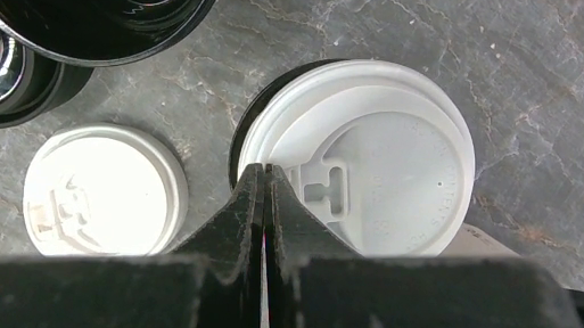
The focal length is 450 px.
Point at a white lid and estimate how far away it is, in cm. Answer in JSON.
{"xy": [105, 186], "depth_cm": 25.0}
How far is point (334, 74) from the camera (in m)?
0.157
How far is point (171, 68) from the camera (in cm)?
26.4
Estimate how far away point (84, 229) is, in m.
0.253
